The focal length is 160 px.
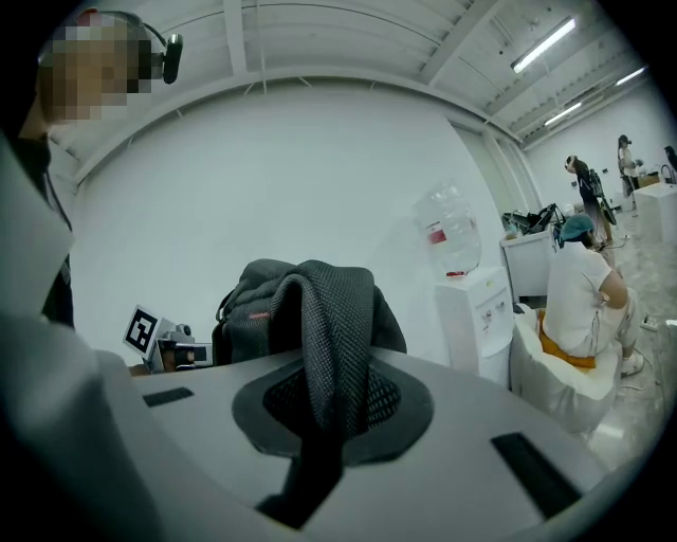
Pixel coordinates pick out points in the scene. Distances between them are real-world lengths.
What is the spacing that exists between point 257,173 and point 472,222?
1139 millimetres

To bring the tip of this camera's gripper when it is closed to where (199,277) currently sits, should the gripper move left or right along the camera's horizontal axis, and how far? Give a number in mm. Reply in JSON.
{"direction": "left", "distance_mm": 683}

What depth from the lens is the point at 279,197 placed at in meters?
0.77

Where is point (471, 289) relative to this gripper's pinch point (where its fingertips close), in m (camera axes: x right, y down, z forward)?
(0.583, 0.044, 0.458)

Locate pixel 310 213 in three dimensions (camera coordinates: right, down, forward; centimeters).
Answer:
(-13.9, -27.8, 79.3)

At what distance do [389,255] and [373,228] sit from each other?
0.576 feet

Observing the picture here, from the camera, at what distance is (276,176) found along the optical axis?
0.78 metres

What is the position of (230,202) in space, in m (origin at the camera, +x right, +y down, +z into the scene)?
(-0.567, -0.340, 0.717)

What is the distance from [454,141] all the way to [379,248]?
1572 millimetres

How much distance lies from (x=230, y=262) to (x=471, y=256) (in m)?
1.14

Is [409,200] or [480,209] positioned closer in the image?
[409,200]

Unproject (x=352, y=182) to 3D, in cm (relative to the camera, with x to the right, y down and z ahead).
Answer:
(8.9, -49.0, 85.9)

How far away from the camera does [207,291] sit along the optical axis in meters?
0.65

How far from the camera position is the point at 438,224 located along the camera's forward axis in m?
0.66

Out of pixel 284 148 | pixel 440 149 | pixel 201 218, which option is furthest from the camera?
pixel 440 149

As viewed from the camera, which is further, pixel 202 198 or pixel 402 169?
pixel 402 169

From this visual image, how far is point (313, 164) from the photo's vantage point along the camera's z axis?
2.709 ft

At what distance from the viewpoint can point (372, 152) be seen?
3.005 feet

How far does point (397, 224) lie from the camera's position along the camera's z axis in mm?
886

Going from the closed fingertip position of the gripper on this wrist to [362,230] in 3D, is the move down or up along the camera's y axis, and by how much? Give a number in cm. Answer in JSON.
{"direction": "up", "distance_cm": 25.1}

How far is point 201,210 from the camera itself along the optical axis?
681 mm

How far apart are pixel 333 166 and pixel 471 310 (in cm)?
103.3

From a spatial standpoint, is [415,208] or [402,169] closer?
[415,208]

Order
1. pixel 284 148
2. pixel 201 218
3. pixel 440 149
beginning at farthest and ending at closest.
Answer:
pixel 440 149 > pixel 284 148 > pixel 201 218

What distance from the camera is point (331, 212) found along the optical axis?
81.6cm

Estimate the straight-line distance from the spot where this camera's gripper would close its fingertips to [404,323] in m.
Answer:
0.87

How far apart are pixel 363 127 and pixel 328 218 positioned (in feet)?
2.65
